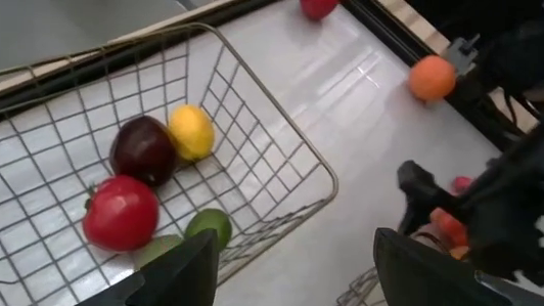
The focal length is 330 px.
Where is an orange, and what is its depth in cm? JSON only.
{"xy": [433, 77], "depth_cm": 56.6}
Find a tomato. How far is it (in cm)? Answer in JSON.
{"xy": [122, 212], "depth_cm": 28.4}
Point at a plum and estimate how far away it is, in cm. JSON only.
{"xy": [143, 148], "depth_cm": 32.0}
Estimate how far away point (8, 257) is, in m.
0.30
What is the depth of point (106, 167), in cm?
36.6
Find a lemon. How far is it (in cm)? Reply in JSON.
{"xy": [191, 131], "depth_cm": 36.5}
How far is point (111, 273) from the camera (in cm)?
32.4
